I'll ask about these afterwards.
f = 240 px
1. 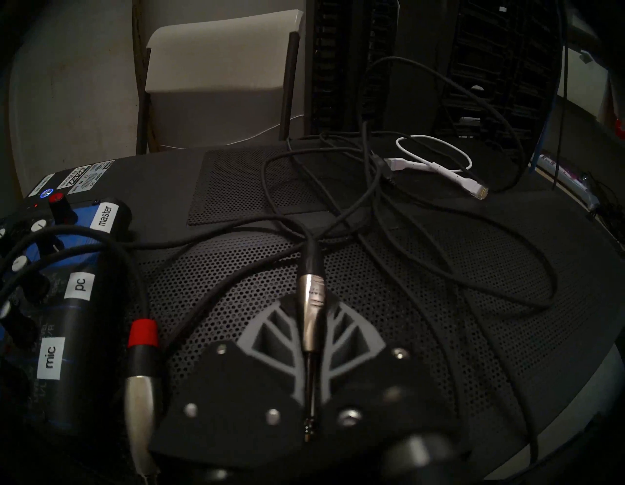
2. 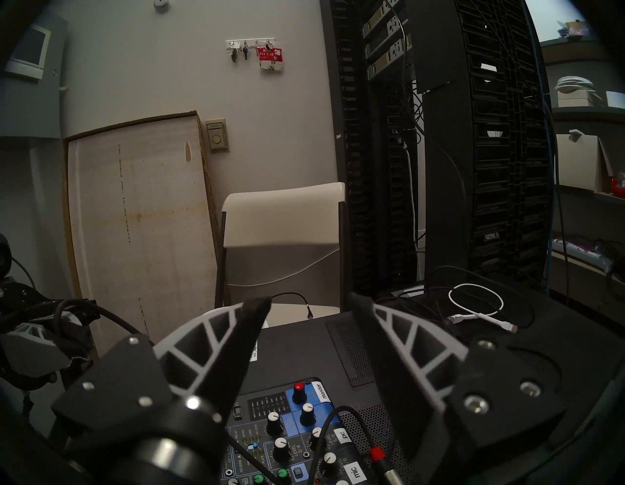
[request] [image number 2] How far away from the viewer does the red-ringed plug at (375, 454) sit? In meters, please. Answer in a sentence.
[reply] I'd say 0.176 m.
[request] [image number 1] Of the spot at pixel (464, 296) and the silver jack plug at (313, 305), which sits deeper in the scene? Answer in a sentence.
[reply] That's the spot at pixel (464, 296).
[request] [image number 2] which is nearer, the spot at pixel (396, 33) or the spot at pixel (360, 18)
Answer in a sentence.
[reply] It's the spot at pixel (396, 33).
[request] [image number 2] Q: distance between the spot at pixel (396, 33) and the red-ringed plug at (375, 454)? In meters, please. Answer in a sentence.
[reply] The distance is about 1.004 m.
